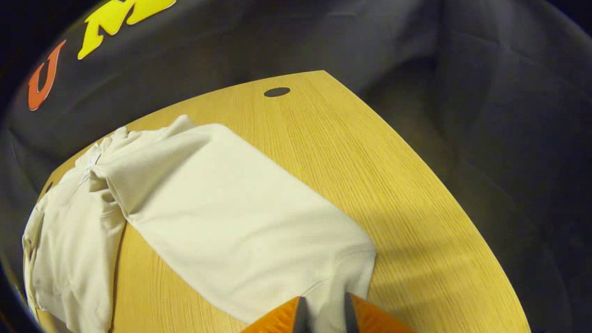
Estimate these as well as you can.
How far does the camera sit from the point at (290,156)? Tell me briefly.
From the viewpoint of this photo, the point at (290,156) is 26.0 cm away.
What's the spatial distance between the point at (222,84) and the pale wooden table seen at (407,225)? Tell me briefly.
Straight-line distance, the point at (222,84) to the pale wooden table seen at (407,225): 59.2 cm.
